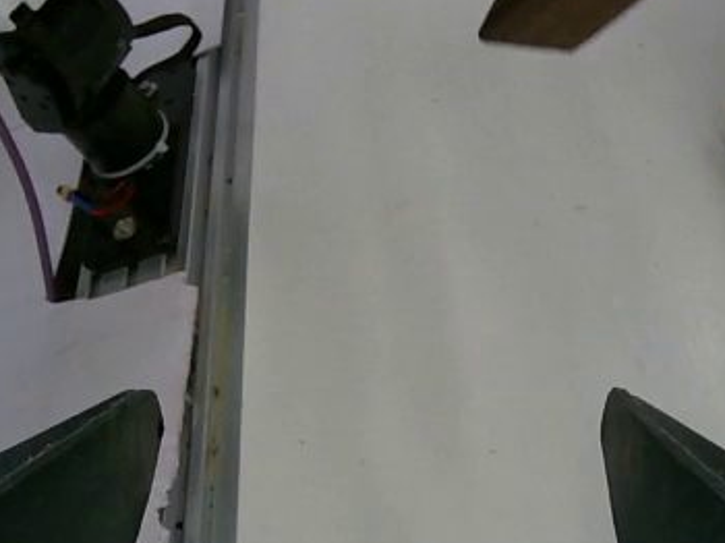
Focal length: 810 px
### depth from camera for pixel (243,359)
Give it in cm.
46.7

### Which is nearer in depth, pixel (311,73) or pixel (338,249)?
pixel (338,249)

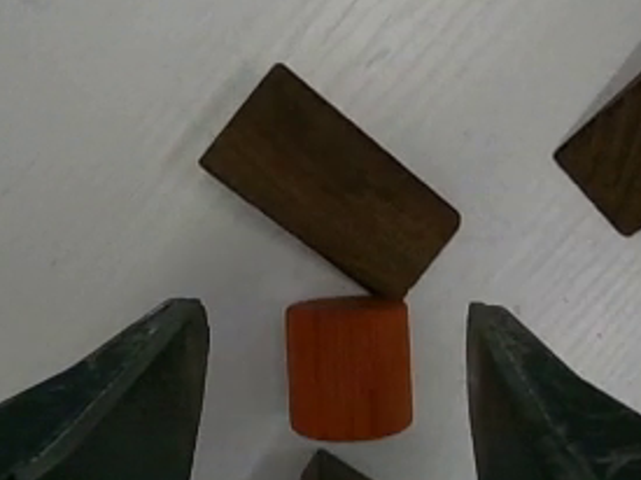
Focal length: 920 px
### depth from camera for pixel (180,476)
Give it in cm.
13.6

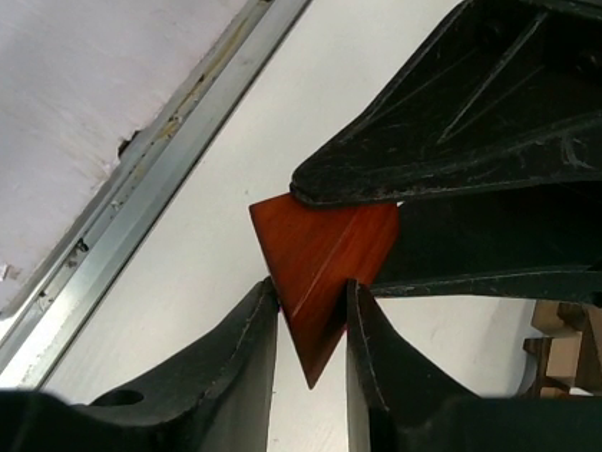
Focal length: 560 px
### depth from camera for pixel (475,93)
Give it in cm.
14.1

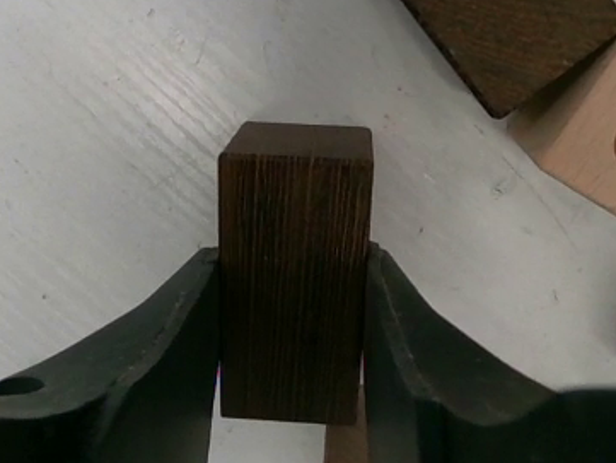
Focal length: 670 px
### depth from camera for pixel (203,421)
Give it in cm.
12.2

